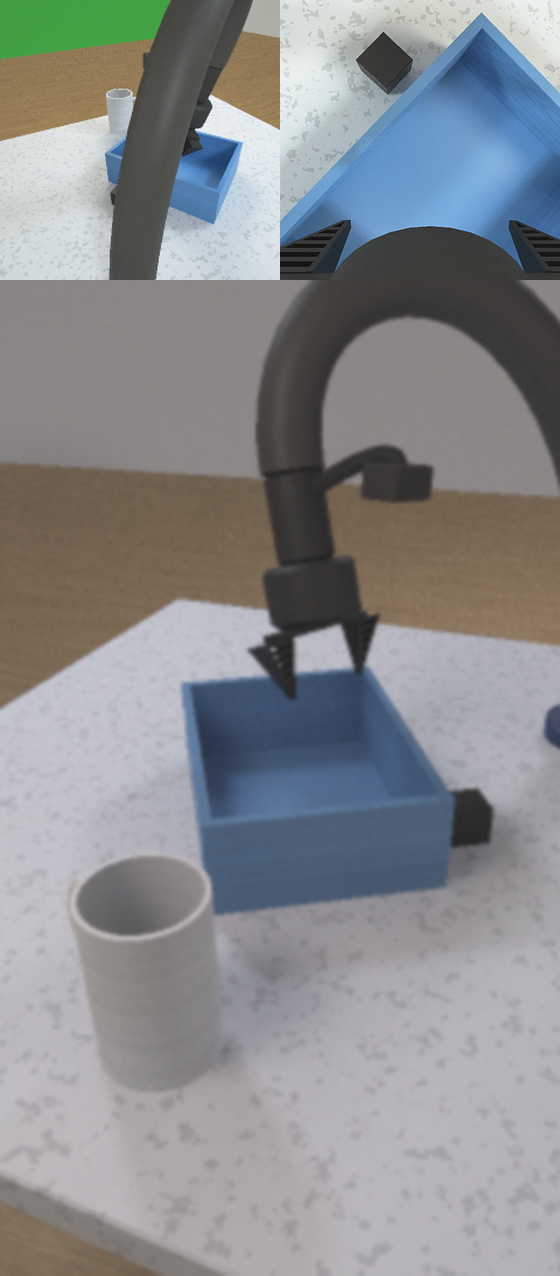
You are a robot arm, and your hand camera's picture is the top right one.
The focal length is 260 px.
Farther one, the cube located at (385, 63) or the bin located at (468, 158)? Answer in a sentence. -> Of the cube located at (385, 63) and the bin located at (468, 158), the camera is farther from the bin.
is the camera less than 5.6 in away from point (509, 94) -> no
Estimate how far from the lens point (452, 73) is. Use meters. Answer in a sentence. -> Point (452, 73) has a depth from the camera of 0.25 m.
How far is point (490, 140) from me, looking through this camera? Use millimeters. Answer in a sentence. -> Relative to the camera, point (490, 140) sits at a depth of 257 mm.
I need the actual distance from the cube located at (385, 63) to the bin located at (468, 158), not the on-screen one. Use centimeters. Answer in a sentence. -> In the real scene, the cube located at (385, 63) and the bin located at (468, 158) are separated by 12 cm, point to point.
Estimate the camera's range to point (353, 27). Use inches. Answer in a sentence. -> The camera is separated from point (353, 27) by 10 in.
